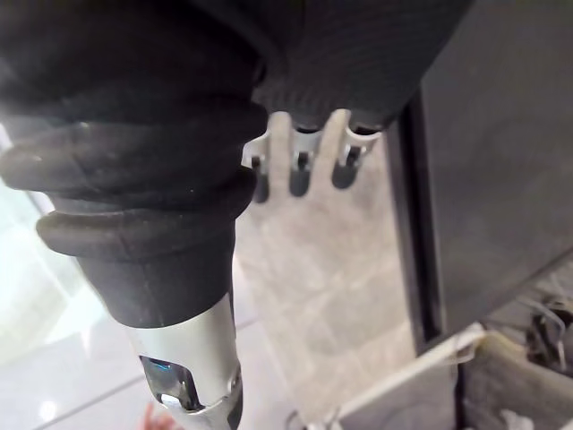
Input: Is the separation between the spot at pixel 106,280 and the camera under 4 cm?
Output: Nope
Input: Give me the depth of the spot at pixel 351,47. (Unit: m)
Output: 0.064 m
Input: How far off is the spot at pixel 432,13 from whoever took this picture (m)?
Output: 0.061 m
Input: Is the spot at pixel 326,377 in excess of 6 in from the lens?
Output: Yep
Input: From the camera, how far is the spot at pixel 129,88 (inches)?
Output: 1.6 in
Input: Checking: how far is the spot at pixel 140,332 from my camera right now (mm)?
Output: 76 mm
